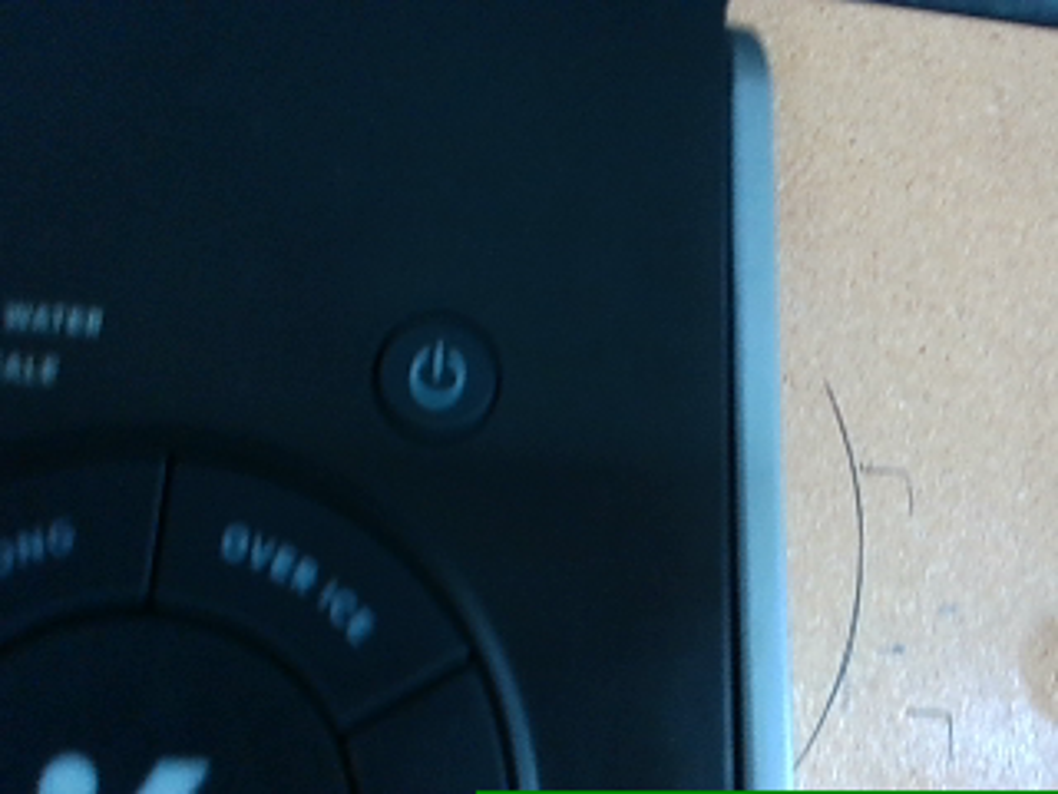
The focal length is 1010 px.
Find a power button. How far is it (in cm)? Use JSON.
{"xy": [438, 372], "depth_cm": 10.0}
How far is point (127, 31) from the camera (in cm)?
10.3
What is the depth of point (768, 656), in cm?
9.9
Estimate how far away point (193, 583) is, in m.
0.090
